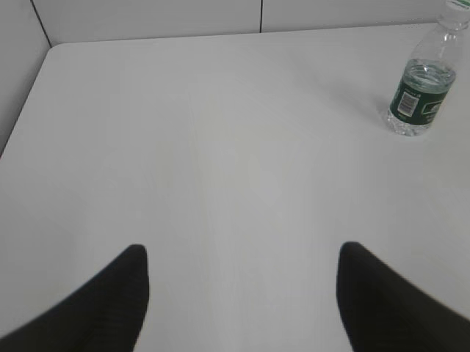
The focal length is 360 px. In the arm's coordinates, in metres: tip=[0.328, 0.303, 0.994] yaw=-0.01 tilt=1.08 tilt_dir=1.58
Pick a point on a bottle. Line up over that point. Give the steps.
Bottle: at (428, 78)
Going straight down, the gripper lands: below the picture
Offset right in the picture ≈ 0.231 m
Offset up in the picture ≈ 0.326 m
Picture right, in the arm's axes = (cos(yaw), sin(yaw)) = (cos(-0.01), sin(-0.01)) = (1.000, -0.010)
Picture up, in the arm's axes = (-sin(yaw), cos(yaw)) = (0.010, 1.000)
Move = offset right × picture right + offset up × picture up = 0.231 × (1.000, -0.010) + 0.326 × (0.010, 1.000) = (0.234, 0.324) m
New position = tip + move = (0.328, 0.303) + (0.234, 0.324) = (0.562, 0.627) m
Distance to move = √(0.234² + 0.324²) = 0.400 m
Lined up to begin with (within 0.02 m)? 0.400 ≥ 0.02, so no
